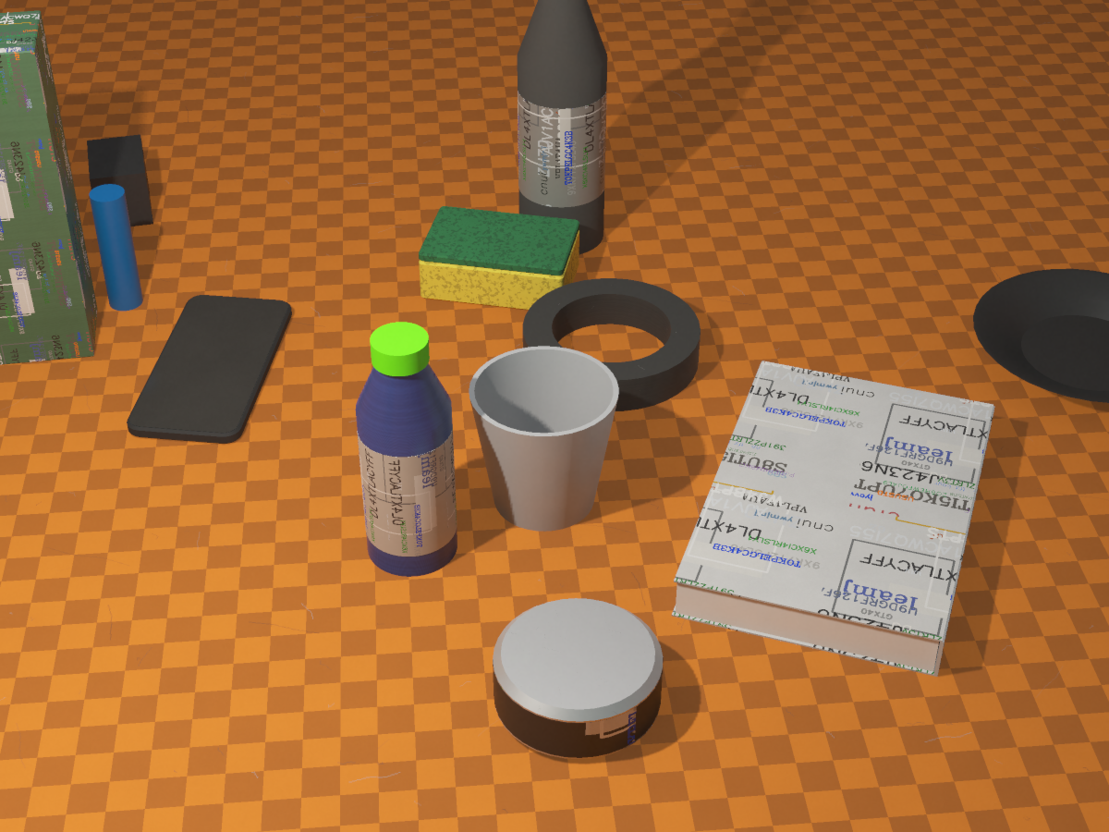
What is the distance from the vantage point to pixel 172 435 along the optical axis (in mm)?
1061

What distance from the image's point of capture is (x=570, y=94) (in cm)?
115.1

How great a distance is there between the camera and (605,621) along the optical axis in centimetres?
89.3

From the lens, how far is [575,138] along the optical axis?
1171 millimetres

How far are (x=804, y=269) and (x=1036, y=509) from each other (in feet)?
0.90

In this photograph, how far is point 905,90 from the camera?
4.675 feet

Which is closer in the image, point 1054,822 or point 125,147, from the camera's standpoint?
point 1054,822

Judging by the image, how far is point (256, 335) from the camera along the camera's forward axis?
113.8cm

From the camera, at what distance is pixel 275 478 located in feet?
3.40

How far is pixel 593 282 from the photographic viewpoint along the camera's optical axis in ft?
3.80

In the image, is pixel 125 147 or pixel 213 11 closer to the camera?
pixel 125 147

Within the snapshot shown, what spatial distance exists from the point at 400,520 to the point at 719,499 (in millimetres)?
179

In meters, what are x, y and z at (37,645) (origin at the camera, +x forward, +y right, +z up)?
(0.928, -0.273, -0.121)

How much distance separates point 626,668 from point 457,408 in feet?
0.90

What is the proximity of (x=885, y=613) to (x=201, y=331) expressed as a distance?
488 millimetres

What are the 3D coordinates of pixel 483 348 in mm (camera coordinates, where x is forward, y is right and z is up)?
(1140, -46, 43)

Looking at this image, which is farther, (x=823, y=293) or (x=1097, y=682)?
(x=823, y=293)
